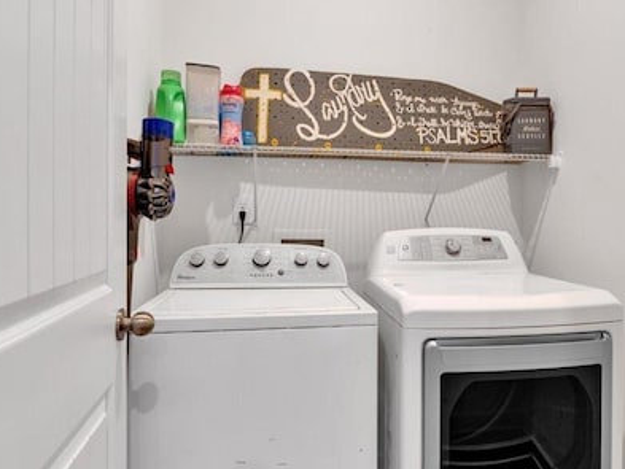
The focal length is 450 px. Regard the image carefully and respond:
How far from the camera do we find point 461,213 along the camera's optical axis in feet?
7.15

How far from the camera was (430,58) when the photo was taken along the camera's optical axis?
216 cm

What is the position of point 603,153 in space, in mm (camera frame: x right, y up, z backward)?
(1117, 311, -1616)

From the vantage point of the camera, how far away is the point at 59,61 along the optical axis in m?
0.59

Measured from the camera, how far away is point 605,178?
1608mm

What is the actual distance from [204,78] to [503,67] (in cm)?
146

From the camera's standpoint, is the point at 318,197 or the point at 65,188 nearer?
the point at 65,188

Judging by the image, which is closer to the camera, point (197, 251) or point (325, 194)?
point (197, 251)

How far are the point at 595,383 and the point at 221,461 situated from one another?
3.53 feet

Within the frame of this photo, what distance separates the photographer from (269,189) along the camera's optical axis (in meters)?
2.08

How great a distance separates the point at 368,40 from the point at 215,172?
95 cm

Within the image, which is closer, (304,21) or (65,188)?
(65,188)

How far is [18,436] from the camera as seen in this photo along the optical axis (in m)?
0.50

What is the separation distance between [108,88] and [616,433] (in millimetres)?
1550

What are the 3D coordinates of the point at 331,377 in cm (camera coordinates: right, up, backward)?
(6, -39, -121)

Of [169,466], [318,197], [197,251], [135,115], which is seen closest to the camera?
[169,466]

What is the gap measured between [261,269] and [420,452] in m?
0.85

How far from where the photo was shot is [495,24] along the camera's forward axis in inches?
86.7

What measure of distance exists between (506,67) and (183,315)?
1.97 m

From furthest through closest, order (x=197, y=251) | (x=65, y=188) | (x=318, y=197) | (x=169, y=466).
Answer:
1. (x=318, y=197)
2. (x=197, y=251)
3. (x=169, y=466)
4. (x=65, y=188)

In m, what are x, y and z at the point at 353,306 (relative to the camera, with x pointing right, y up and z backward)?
(0.13, -0.21, -1.32)

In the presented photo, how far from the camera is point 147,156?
3.47 ft

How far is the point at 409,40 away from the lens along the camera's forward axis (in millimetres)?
2147
